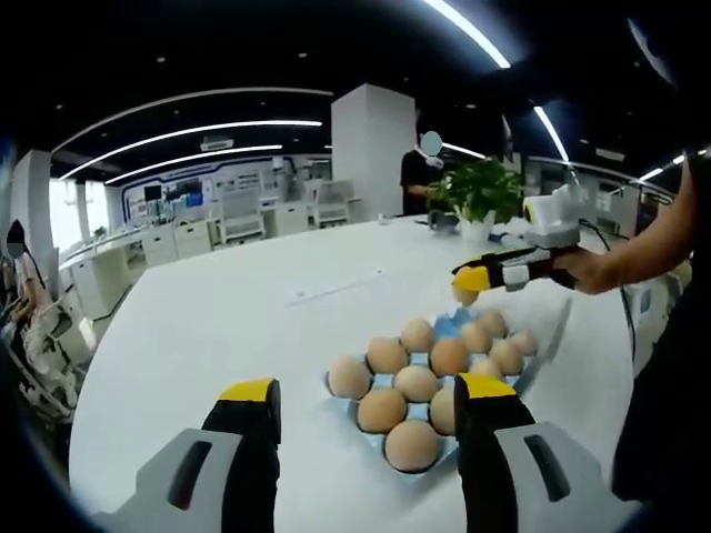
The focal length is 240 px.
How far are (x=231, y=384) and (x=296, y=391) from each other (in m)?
0.086

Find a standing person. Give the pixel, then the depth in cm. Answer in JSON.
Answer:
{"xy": [420, 170], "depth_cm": 149.7}

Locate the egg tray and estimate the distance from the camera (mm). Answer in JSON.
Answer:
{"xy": [450, 324], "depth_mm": 309}

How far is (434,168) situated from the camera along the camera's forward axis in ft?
4.767

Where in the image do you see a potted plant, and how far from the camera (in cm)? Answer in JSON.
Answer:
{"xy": [480, 191], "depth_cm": 70.6}

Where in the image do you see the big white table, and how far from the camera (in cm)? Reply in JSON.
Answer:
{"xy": [223, 332], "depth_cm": 33.5}

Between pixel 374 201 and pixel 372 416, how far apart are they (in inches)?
129.87

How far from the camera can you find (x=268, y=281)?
20.75 inches

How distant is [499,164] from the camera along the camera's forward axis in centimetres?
68.0

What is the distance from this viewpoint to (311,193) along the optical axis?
2894 millimetres

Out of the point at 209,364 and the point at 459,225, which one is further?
the point at 459,225

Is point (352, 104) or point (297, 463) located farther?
point (352, 104)

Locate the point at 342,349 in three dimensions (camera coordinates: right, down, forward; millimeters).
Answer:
(-28, 109, 313)

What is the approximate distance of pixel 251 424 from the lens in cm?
6.3

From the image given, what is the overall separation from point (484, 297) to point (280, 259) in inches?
22.12

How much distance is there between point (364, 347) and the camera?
1.034 feet

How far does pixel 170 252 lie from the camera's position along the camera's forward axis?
70.08 inches

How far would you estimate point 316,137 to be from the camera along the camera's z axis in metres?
5.674

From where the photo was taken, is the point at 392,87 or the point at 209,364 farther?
the point at 392,87

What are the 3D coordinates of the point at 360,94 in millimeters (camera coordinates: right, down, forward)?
(-40, -2631, 2842)

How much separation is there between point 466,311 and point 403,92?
13.390ft
